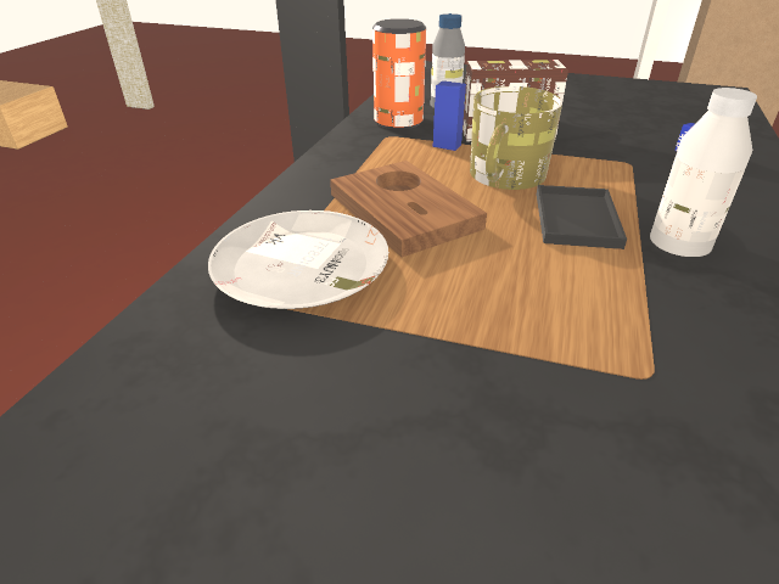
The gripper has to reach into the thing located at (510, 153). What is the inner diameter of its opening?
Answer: 8.5 cm.
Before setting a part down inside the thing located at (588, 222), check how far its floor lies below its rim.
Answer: 0.8 cm.
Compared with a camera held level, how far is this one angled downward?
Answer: 37°.
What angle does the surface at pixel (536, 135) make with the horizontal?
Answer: 88°.
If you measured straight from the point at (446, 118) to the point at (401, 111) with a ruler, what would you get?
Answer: 8.4 cm.
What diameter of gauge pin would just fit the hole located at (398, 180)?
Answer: 4.6 cm.
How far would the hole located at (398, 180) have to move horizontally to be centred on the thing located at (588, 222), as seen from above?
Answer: 17.7 cm.
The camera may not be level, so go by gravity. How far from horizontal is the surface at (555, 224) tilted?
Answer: 0°.
